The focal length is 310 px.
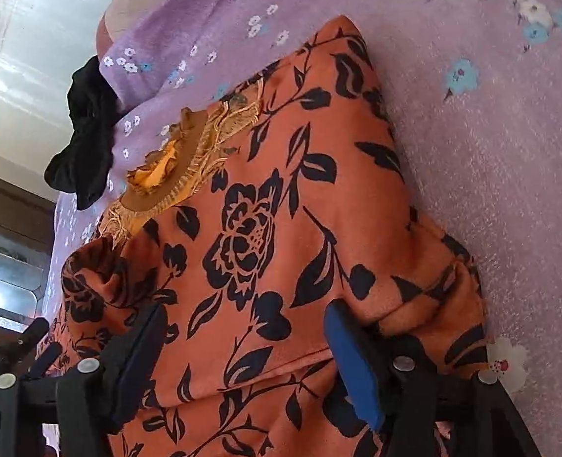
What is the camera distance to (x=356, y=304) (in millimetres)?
103

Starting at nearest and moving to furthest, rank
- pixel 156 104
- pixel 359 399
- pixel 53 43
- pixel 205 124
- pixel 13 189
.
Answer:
1. pixel 359 399
2. pixel 205 124
3. pixel 156 104
4. pixel 53 43
5. pixel 13 189

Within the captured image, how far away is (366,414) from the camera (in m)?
0.071

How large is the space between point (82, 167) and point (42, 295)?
0.773 metres

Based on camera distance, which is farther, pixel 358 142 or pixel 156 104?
pixel 156 104

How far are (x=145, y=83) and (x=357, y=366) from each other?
22.23 inches

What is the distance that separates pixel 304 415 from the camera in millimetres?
109

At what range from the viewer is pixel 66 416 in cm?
4.8

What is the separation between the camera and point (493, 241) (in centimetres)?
9.7

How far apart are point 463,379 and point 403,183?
0.254ft

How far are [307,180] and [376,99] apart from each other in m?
0.058

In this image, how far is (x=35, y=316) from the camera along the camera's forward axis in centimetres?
84.4

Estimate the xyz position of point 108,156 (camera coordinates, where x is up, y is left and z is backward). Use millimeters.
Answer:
(137, 322, -496)

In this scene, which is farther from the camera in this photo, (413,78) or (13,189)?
(13,189)

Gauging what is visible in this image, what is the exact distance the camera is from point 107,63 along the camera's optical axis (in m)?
0.437

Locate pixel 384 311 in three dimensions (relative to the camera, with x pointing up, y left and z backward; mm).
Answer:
(-27, -35, -94)

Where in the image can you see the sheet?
[509, 97]

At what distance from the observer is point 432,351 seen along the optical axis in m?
0.085
